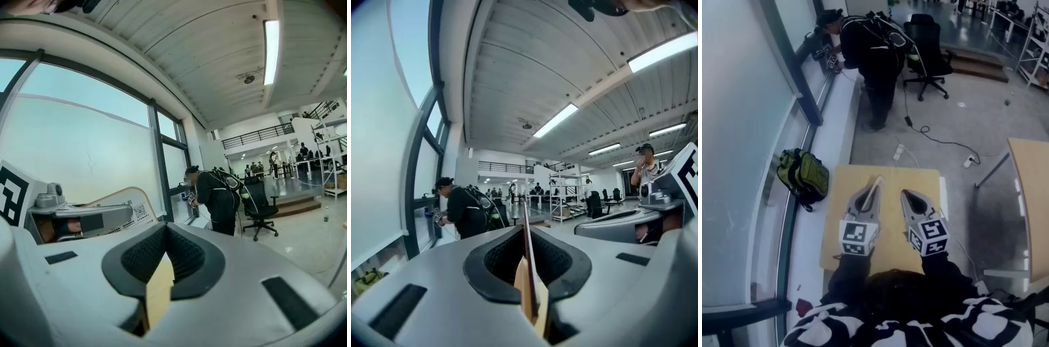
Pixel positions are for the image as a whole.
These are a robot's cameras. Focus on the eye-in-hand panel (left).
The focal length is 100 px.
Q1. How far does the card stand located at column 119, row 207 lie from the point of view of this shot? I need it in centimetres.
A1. Its depth is about 13 cm.

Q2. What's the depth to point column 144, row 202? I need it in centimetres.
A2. Roughly 16 cm from the viewpoint.

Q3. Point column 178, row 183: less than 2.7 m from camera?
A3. yes

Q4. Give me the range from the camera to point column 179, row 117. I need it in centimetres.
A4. Around 214 cm.

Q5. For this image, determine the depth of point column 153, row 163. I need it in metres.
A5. 1.33 m, roughly.

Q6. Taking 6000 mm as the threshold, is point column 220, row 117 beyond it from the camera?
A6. no

